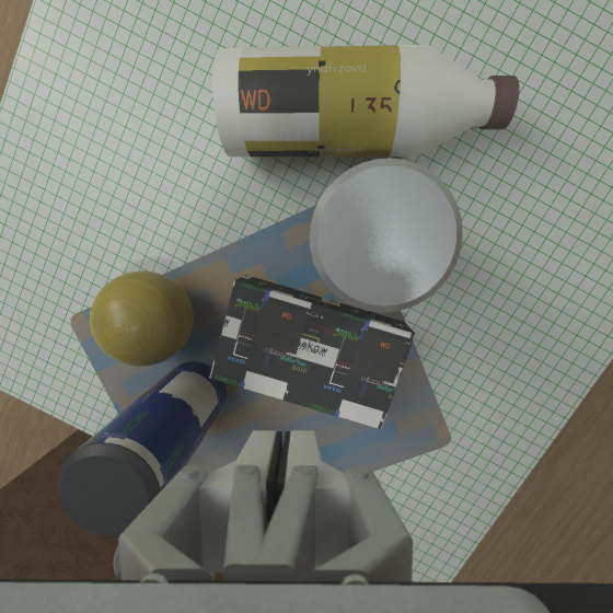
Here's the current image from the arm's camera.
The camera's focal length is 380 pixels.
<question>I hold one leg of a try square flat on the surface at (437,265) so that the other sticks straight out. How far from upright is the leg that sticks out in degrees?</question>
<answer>0 degrees.</answer>
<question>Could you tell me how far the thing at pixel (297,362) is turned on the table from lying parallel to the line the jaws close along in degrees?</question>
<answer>17 degrees.</answer>
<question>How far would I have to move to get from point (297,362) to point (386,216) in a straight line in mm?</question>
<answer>130 mm.</answer>
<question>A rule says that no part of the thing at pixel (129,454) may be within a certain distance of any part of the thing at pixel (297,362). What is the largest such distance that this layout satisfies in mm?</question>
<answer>9 mm.</answer>
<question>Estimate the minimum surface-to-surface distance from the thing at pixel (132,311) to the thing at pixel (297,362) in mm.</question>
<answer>23 mm.</answer>
